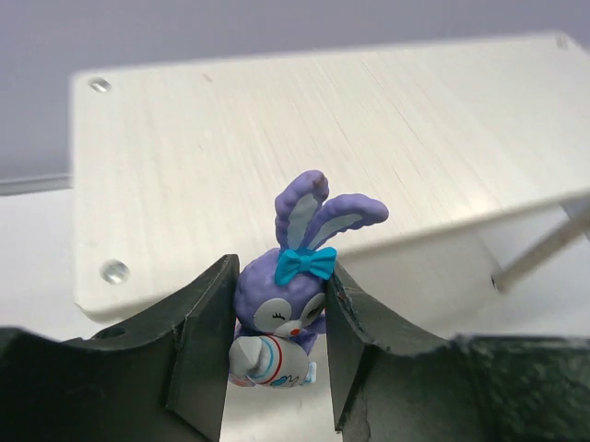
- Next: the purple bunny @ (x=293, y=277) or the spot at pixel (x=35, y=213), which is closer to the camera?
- the purple bunny @ (x=293, y=277)
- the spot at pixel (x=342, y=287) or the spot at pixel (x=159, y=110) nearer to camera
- the spot at pixel (x=342, y=287)
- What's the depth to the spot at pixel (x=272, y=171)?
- 240 millimeters
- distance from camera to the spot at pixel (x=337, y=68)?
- 316 millimeters
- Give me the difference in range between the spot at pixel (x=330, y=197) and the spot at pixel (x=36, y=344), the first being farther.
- 196 millimeters
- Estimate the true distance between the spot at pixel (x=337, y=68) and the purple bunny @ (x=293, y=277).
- 251 millimeters
